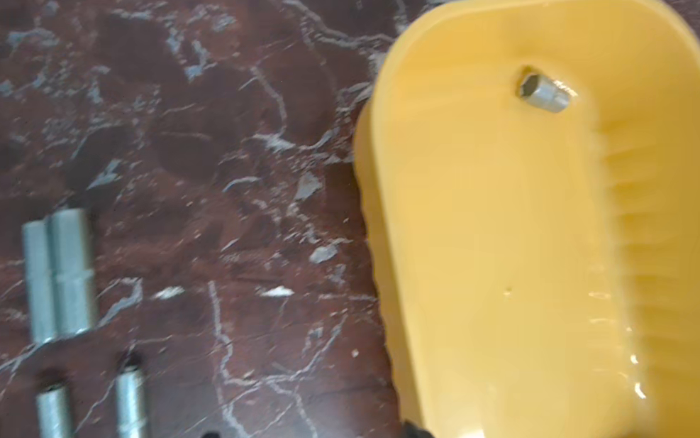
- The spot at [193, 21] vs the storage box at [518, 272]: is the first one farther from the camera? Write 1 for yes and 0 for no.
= 0
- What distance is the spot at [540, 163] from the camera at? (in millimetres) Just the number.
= 267
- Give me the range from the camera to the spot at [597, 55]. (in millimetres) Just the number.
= 245
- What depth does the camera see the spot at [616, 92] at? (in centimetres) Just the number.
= 25.1
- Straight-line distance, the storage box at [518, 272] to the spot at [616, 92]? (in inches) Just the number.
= 3.9
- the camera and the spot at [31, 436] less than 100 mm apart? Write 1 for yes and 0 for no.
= 0
